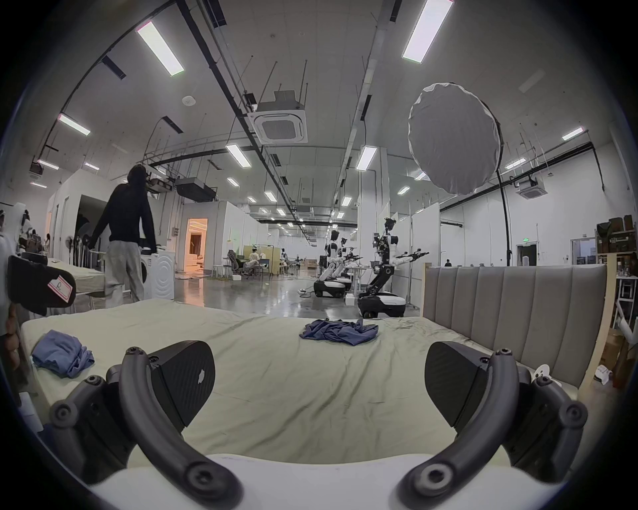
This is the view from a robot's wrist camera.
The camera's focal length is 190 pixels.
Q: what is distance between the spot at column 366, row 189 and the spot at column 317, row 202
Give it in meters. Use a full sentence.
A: The Euclidean distance from the spot at column 366, row 189 to the spot at column 317, row 202 measures 2.93m.
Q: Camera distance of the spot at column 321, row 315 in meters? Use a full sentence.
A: The range from the camera to the spot at column 321, row 315 is 2.91m.
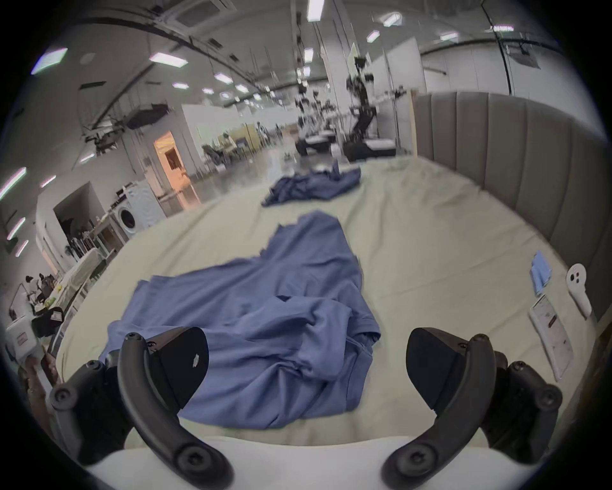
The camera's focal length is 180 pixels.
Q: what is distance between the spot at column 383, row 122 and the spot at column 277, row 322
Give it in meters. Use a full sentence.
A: The Euclidean distance from the spot at column 383, row 122 to the spot at column 277, row 322 measures 4.18m.
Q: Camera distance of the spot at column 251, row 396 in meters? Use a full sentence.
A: The range from the camera to the spot at column 251, row 396 is 0.17m.
